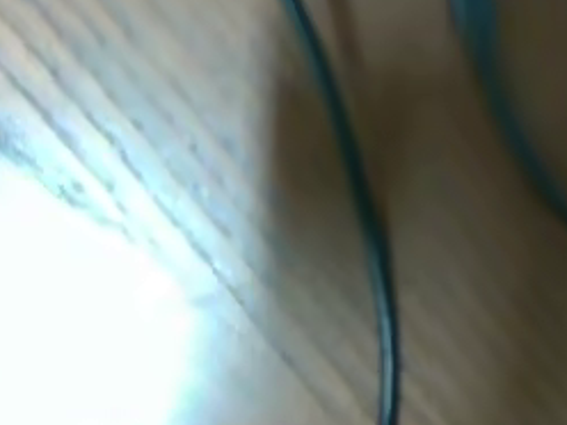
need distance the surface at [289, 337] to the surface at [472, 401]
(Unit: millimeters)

As the crow flies, the surface at [289, 337] to the surface at [472, 401] is 52 millimeters.

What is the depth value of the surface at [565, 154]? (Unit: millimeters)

The depth of the surface at [565, 154] is 181 millimeters.

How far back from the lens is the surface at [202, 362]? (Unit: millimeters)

The surface at [202, 362] lies at roughly 190 millimeters from the camera.

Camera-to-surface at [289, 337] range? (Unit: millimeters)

The distance between the lens and the surface at [289, 337] is 189 millimeters.

